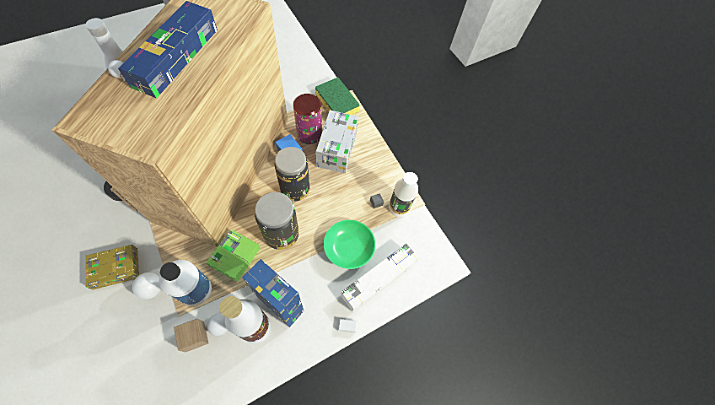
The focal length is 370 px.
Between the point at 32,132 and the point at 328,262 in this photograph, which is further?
the point at 32,132

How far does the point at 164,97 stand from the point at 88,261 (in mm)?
427

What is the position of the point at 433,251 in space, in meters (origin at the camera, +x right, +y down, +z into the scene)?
(0.176, 0.112, 0.861)

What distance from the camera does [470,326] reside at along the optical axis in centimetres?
161.6

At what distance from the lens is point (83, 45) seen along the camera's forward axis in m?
1.06

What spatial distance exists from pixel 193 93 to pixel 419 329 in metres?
1.34

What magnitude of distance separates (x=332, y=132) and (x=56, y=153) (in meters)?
0.67

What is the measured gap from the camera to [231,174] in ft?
2.52

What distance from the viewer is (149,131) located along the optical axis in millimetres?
549

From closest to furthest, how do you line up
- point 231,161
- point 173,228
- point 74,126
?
1. point 74,126
2. point 231,161
3. point 173,228

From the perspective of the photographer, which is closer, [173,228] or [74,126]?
[74,126]

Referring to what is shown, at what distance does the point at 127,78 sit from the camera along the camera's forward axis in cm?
56.0

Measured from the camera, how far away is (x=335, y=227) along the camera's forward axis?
33.26 inches

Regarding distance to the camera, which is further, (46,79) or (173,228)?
(46,79)

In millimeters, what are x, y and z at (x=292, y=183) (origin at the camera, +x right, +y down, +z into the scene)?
(-141, -41, 806)

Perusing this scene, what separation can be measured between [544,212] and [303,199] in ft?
4.82

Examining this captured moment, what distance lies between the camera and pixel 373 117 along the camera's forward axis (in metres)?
2.08

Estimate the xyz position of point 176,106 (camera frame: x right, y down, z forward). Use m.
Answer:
(-0.277, -0.147, 0.572)

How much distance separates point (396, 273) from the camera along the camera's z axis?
2.601 ft

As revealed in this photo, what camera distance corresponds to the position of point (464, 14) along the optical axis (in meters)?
2.13

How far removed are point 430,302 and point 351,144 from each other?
1005 mm

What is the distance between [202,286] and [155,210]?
17.6cm

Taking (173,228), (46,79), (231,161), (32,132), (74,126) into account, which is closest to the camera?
(74,126)
